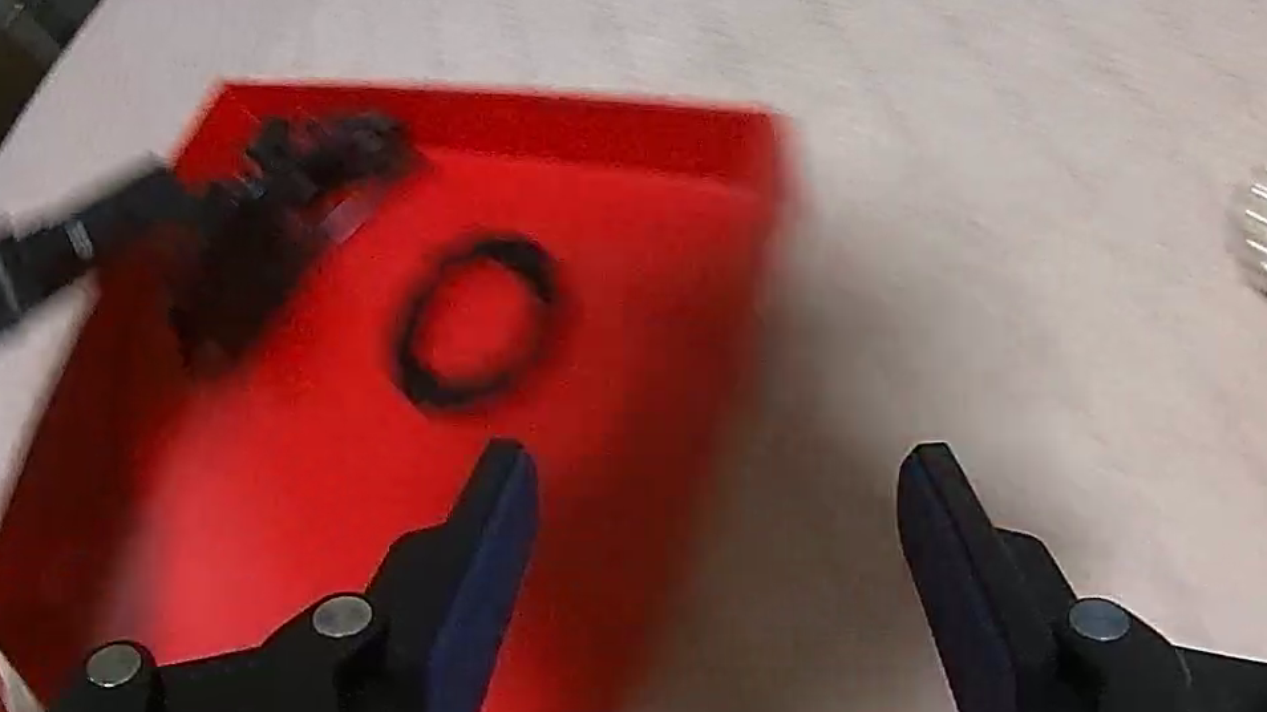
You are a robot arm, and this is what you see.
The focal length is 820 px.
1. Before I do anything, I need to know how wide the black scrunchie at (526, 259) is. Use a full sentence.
To grasp the black scrunchie at (526, 259), the gripper must open about 5.8 centimeters.
